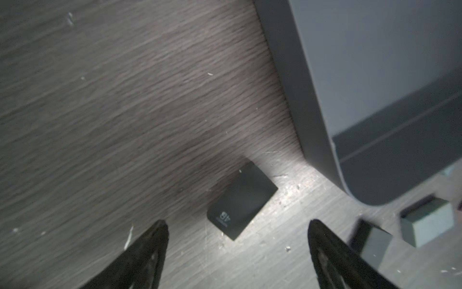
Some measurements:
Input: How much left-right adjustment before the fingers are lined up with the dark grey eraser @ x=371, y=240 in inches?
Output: right by 4.4
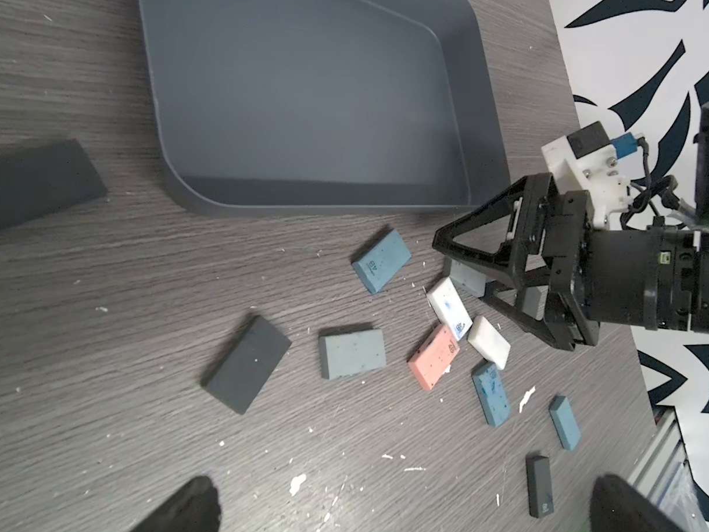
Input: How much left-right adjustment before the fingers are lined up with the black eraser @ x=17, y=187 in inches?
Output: left by 6.3
